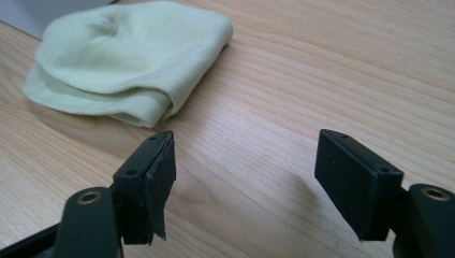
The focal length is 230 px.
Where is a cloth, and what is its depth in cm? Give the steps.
Location: (123, 59)
Edges: (42, 42), (204, 73)
Apparent size = sqrt((204 - 42)**2 + (73 - 42)**2) = 165 px
True size ~ 9.1 cm
Distance = focal length * true size / apparent size = 230 * 9.1 / 165 = 12.7 cm
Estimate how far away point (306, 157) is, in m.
0.121
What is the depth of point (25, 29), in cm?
16.9
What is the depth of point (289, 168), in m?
0.118
